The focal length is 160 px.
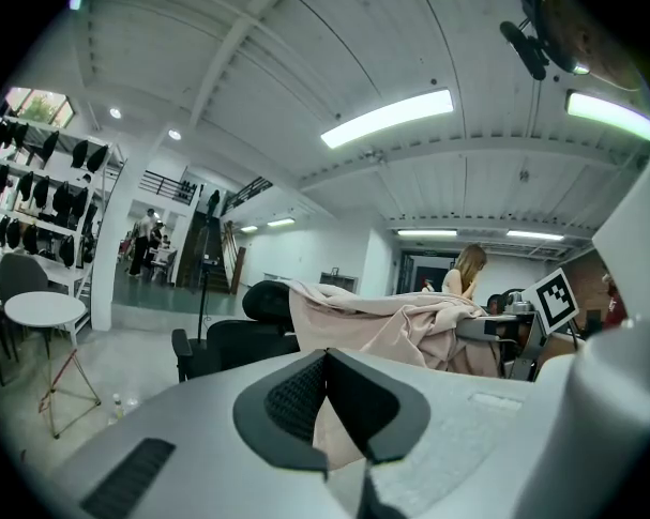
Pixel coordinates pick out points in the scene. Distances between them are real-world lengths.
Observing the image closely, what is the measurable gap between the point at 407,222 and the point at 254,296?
3793 mm

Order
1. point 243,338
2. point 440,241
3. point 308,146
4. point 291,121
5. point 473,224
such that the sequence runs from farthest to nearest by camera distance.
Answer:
point 440,241, point 473,224, point 308,146, point 291,121, point 243,338

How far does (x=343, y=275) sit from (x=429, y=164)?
8.262ft

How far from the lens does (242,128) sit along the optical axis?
178.2cm

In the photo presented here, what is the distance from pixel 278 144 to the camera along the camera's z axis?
2085mm

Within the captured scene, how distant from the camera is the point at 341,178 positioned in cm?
236.0

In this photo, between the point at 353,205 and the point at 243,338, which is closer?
the point at 243,338

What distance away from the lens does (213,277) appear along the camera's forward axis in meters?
4.102

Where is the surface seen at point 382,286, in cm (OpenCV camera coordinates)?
(148.1, 68.3, 396.0)

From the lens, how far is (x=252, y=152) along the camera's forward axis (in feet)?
7.166

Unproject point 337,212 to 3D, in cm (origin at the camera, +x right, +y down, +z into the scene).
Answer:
(31.2, -115.8, 387.2)

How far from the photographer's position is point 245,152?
2.114 metres

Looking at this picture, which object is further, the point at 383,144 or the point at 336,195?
the point at 336,195

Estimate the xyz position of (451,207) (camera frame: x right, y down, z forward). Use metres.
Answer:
(2.428, -1.037, 2.578)

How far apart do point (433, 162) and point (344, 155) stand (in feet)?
4.075

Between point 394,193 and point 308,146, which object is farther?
point 394,193

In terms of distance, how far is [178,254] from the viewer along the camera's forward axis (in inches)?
118.90

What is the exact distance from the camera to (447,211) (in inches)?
108.49

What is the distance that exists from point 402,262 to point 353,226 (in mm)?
2550

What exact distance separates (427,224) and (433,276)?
7.994ft

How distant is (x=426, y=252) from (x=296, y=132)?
452.3cm

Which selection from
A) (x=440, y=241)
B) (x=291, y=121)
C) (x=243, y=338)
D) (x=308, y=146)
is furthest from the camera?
(x=440, y=241)

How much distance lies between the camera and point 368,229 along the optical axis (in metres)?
3.266
